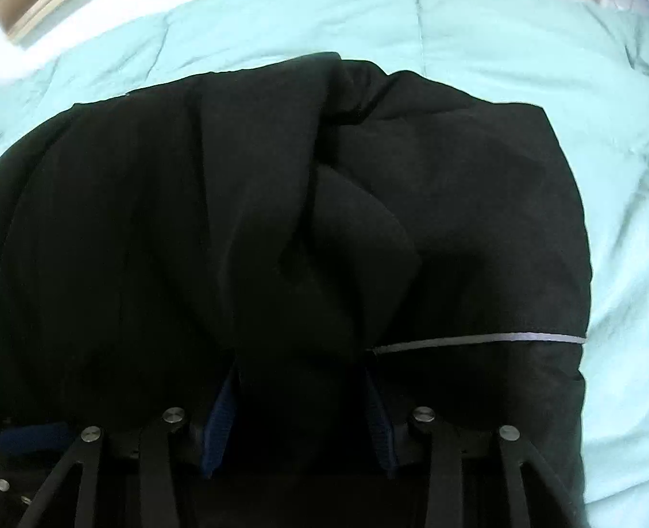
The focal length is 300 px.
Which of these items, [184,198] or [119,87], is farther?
[119,87]

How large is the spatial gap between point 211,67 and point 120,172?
0.244m

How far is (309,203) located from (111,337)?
10.3 cm

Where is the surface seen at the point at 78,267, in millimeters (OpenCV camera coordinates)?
(-116, -1, 104)

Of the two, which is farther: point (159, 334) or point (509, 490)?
point (159, 334)

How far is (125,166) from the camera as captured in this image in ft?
0.387

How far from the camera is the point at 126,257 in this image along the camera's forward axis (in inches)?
4.42

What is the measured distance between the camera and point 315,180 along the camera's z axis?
0.112 metres

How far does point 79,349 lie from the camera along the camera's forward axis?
9.6 centimetres

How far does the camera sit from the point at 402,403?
0.080 meters

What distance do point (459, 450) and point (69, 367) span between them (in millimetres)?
157

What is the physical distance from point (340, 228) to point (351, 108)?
0.229 ft

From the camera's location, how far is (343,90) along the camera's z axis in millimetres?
130

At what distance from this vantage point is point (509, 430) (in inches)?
2.48

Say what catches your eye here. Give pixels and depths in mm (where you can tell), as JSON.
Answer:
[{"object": "bed", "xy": [547, 59]}, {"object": "black jacket", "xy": [259, 213], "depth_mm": 102}]

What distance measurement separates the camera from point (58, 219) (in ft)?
0.343

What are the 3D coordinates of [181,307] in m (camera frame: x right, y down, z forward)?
(-0.059, 0.017, 0.112)

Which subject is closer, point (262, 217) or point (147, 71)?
point (262, 217)
